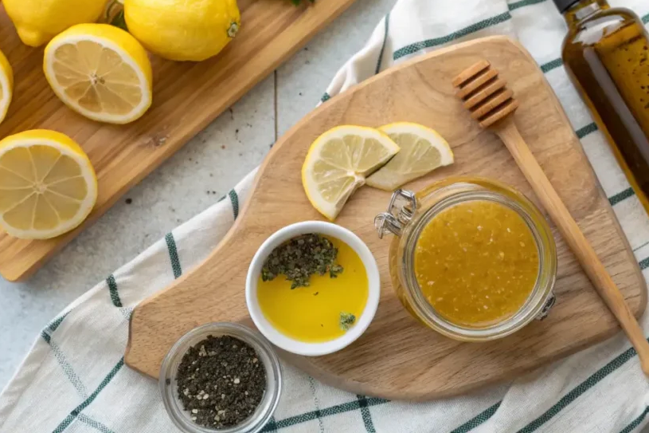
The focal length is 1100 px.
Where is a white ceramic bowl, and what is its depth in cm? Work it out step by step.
Pixel: (256, 278)
Edges: (283, 349), (341, 226)
Size in the image = √((341 - 283)² + (349 - 226)²) = 136 px
Actual size ≈ 6.1 cm
Distance from the camera = focal length × actual size / size in the image = 1100 × 6.1 / 136 = 49.3 cm
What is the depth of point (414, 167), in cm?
51.1
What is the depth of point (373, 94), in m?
0.518
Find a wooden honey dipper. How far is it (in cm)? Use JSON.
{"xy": [499, 120], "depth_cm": 50.7}
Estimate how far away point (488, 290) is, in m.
0.480
